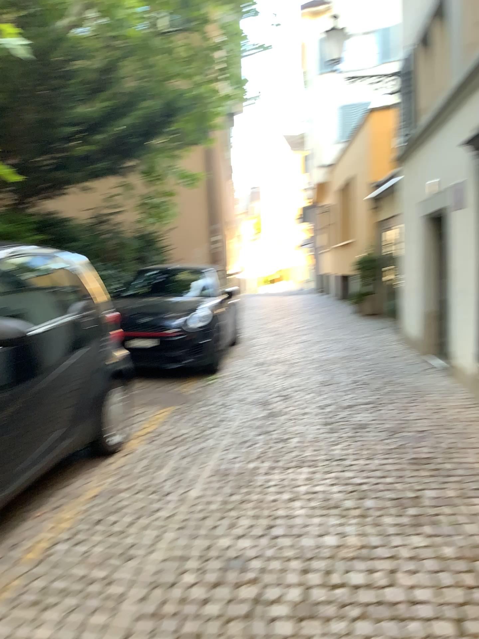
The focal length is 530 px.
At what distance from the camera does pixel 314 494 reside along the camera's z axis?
10.1ft

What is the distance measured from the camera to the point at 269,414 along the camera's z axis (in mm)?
4816

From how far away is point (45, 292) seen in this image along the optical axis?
143 inches

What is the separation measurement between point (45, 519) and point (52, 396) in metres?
0.67

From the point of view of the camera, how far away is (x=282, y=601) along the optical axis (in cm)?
212

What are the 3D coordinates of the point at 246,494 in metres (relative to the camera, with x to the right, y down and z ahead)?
(0.05, 1.08, 3.15)

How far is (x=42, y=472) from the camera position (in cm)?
334

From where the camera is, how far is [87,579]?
236cm

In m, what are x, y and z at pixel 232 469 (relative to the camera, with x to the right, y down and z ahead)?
(-0.04, 1.05, 3.56)

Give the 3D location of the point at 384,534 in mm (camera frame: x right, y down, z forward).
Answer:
(703, 1069, 2564)

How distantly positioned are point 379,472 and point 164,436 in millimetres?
1783

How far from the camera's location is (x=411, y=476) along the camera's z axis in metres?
3.23

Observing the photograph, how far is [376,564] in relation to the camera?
7.61ft

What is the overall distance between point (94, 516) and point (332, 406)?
8.47 ft

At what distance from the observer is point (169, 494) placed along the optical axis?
323 cm

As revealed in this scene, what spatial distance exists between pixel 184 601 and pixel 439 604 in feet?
3.29

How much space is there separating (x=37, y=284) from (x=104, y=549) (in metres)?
1.83
